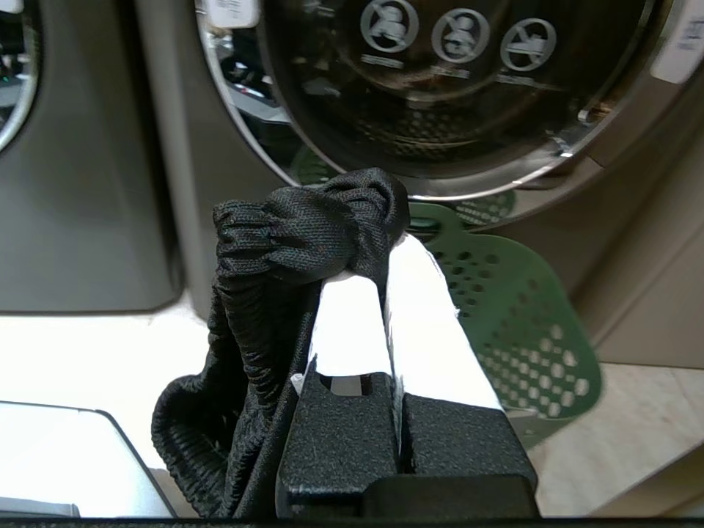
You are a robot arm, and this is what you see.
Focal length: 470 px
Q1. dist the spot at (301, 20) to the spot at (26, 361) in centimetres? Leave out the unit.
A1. 70.9

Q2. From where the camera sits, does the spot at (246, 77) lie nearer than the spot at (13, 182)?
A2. Yes

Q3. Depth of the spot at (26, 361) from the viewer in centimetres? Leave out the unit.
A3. 78.0

